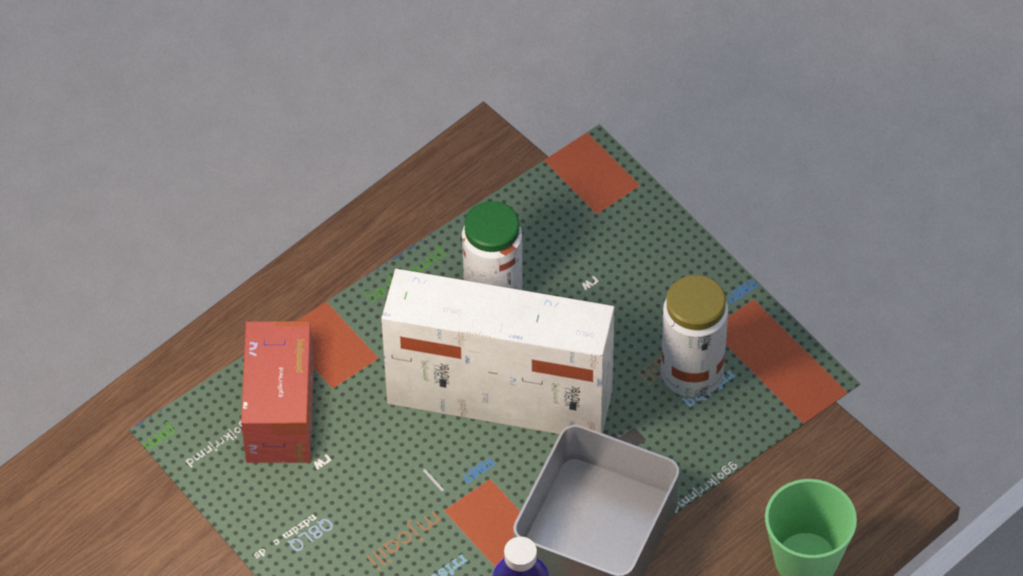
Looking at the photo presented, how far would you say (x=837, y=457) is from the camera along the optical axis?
390.7 centimetres

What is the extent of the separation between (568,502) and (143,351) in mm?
1202

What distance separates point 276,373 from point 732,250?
1270mm

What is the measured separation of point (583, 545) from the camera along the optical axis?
3.847 m

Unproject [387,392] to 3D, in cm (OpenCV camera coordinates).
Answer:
(-12.6, 10.7, 392.8)

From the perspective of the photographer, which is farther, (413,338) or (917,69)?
(917,69)

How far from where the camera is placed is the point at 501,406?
390.2 centimetres

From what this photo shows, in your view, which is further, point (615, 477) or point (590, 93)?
point (590, 93)

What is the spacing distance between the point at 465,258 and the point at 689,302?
0.249 metres

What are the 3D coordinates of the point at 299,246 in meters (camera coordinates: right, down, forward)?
(-0.223, -0.043, 4.058)

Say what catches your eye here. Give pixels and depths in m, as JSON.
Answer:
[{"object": "box", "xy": [278, 392], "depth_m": 3.863}, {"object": "bin", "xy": [599, 506], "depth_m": 3.872}]

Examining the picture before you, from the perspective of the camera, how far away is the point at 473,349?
3.826 meters

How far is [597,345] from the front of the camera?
3.793 meters

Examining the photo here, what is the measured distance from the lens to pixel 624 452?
3.853 meters

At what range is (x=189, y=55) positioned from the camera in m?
5.211

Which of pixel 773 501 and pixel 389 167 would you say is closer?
pixel 773 501

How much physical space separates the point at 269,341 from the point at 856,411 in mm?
1204

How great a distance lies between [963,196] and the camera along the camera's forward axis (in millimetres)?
5069
